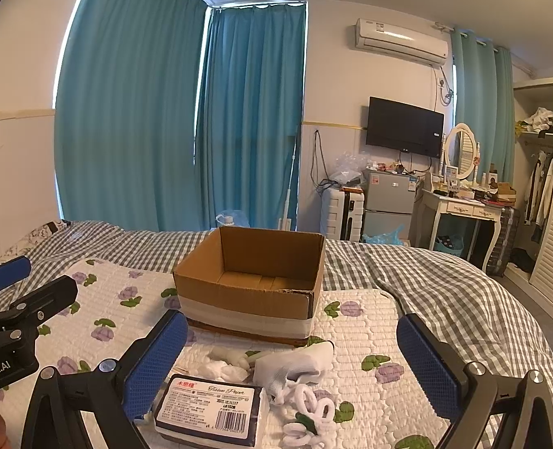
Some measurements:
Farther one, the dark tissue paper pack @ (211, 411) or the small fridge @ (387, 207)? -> small fridge
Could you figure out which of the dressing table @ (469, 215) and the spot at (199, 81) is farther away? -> spot at (199, 81)
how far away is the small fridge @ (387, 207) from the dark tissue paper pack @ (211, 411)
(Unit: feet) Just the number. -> 6.0
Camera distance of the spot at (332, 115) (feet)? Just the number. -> 6.6
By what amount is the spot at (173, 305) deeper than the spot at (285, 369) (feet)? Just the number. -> 0.6
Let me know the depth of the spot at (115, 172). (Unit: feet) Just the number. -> 3.8
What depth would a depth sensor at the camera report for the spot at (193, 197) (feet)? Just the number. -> 7.3
